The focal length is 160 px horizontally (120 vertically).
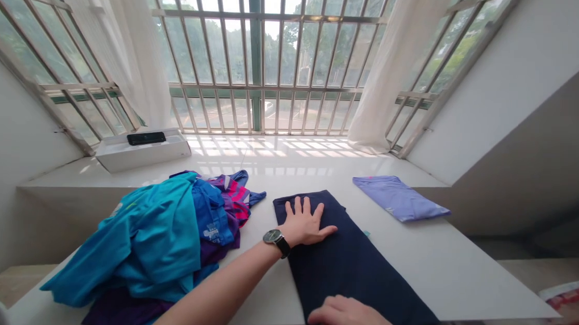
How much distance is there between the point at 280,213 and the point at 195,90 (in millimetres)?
1084

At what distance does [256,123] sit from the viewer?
1.190 m

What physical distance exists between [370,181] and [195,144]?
1.093m

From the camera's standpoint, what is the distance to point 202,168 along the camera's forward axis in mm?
1537

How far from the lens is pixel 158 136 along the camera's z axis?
846 millimetres

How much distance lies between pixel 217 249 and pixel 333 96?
117.0 cm

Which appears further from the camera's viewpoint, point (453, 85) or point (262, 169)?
point (262, 169)

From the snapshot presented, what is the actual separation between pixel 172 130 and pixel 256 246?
3.281 feet

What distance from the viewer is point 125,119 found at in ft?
3.301

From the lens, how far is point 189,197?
0.377 metres

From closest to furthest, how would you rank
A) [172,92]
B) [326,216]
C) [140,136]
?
[326,216] → [140,136] → [172,92]

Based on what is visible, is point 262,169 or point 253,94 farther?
point 262,169

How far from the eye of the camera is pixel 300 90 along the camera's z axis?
3.282 feet

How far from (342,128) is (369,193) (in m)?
0.814

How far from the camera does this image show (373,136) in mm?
1025

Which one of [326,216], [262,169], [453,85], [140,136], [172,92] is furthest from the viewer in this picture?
[262,169]

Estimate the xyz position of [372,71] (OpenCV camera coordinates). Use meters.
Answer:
(0.459, -0.672, 0.881)

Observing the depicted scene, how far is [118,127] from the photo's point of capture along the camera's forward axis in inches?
37.09

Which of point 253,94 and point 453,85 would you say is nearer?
point 453,85

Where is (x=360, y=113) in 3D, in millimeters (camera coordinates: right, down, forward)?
(435, -406, 1003)

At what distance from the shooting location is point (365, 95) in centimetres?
95.2

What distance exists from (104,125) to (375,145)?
166.9cm

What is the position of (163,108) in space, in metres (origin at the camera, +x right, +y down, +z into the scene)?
(-0.771, -0.436, 0.894)
